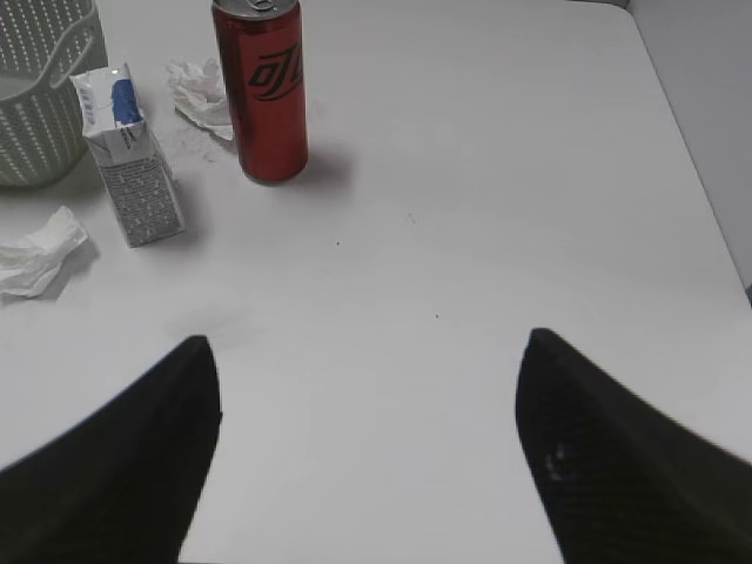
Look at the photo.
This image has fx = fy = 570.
1. How far is the basket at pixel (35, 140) displaced sideways from the gripper fingers?
left 23.4 cm
2. The basket: how far in front of the fingers, along the direction the hand points?
31.9 cm
